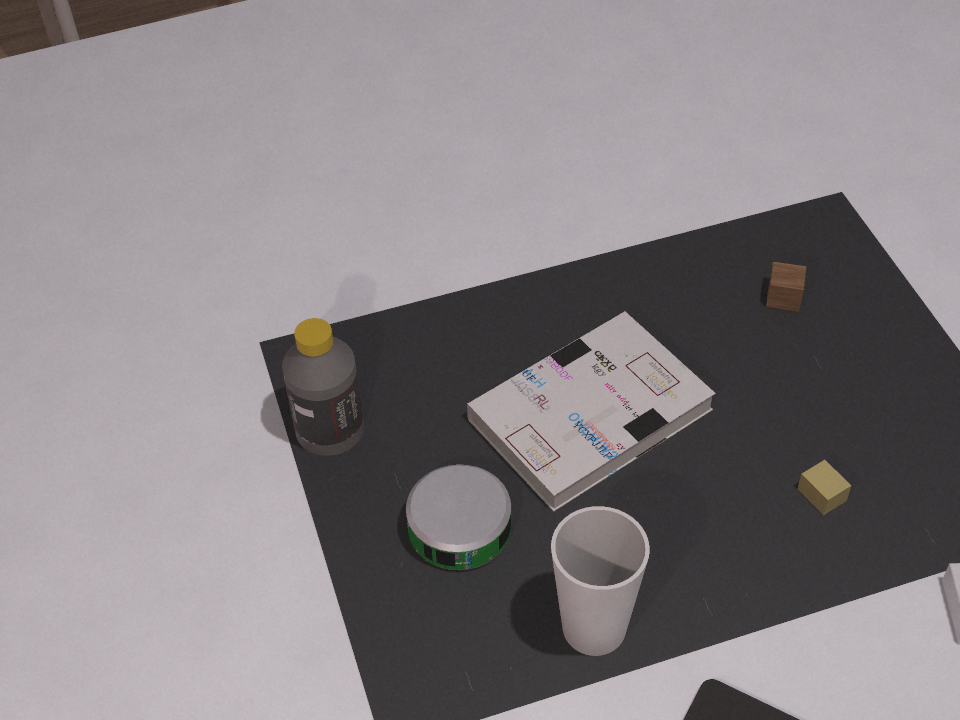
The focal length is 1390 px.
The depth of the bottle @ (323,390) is one hundred thirteen centimetres.
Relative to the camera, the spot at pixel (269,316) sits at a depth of one hundred thirty centimetres.
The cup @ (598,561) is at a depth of one hundred six centimetres.
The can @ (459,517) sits one hundred eleven centimetres from the camera.
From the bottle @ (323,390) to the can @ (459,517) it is fifteen centimetres.
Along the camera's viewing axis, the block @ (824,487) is one hundred fourteen centimetres out.
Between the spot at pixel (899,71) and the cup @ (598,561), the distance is seventy-five centimetres.
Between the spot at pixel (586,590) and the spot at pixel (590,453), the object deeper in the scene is the spot at pixel (590,453).
